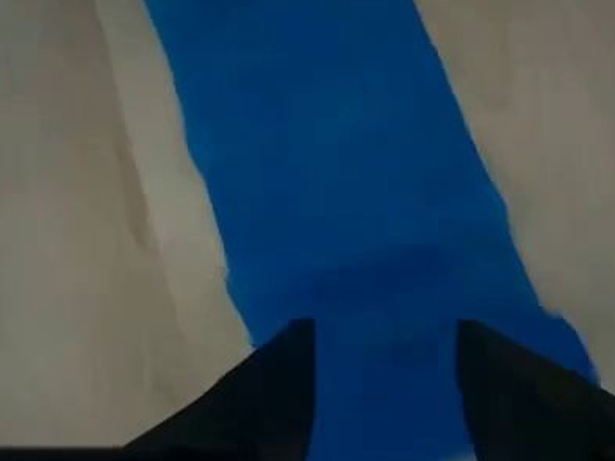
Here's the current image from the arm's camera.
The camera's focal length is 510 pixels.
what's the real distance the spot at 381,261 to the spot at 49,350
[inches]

Approximately 5.4 in.

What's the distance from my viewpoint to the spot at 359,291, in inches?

Approximately 7.1 in.

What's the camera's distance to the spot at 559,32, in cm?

Approximately 18.2 cm.

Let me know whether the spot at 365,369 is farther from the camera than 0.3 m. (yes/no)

No.

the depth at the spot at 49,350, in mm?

Approximately 207 mm.

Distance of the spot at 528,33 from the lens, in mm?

Approximately 184 mm.

